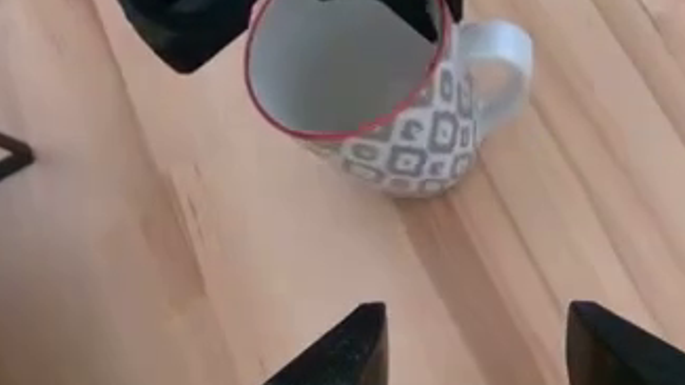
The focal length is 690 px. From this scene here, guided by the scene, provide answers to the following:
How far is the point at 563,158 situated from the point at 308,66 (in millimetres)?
145

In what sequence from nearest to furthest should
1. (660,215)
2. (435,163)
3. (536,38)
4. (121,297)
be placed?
(435,163), (660,215), (536,38), (121,297)

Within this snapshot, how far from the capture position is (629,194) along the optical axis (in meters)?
0.335

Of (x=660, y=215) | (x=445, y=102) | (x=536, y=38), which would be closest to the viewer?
(x=445, y=102)

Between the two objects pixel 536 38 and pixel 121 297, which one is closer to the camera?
pixel 536 38

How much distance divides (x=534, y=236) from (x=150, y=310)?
0.686 ft

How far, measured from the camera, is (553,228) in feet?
1.117

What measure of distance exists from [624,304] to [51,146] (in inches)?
13.23

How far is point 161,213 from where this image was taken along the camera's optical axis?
1.307ft

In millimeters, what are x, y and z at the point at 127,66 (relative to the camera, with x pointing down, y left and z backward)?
(-75, 126, -429)

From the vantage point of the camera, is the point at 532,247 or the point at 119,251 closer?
the point at 532,247

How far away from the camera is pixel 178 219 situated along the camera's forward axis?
0.395 metres

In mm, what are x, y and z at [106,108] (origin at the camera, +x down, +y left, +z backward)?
(-49, 137, -425)

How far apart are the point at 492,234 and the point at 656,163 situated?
9.1 centimetres

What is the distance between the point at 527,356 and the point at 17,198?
1.001 feet

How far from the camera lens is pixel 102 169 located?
0.415m

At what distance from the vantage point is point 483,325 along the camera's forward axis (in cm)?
33.8

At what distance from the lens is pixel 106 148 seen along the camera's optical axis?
0.418m

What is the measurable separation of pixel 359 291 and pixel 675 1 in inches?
9.01

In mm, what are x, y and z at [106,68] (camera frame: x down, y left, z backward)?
(-74, 139, -433)

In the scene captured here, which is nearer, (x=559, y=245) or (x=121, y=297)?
(x=559, y=245)

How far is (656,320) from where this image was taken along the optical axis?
31.7cm

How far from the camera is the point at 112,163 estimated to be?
415 mm
